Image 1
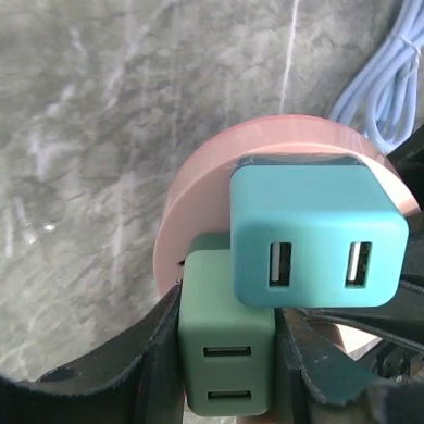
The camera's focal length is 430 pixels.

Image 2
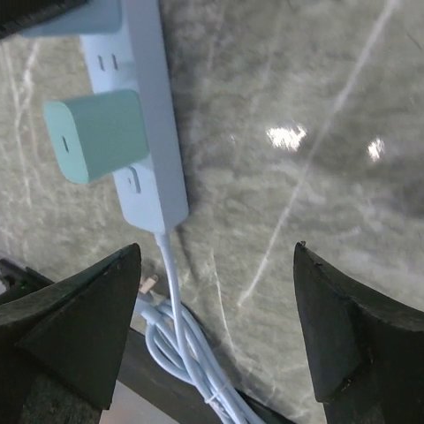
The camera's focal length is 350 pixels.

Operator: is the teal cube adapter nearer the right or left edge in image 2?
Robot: Left.
